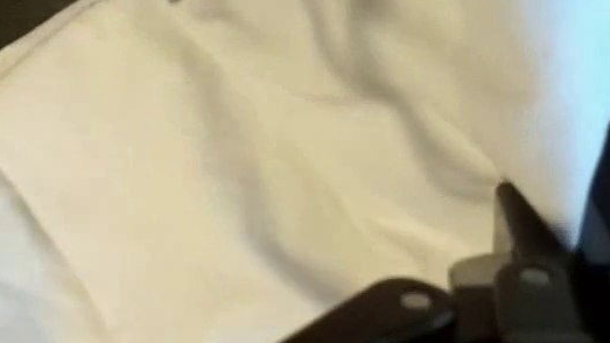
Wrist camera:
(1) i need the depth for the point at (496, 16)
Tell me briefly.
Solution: The point at (496, 16) is at a depth of 15.5 centimeters.
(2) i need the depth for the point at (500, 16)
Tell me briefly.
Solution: The point at (500, 16) is at a depth of 15.5 centimeters.
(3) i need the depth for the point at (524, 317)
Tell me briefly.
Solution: The point at (524, 317) is at a depth of 11.5 centimeters.
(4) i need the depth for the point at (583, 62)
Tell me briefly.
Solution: The point at (583, 62) is at a depth of 15.1 centimeters.
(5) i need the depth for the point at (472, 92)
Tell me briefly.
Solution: The point at (472, 92) is at a depth of 16.4 centimeters.
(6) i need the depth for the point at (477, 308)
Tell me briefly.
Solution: The point at (477, 308) is at a depth of 12.7 centimeters.
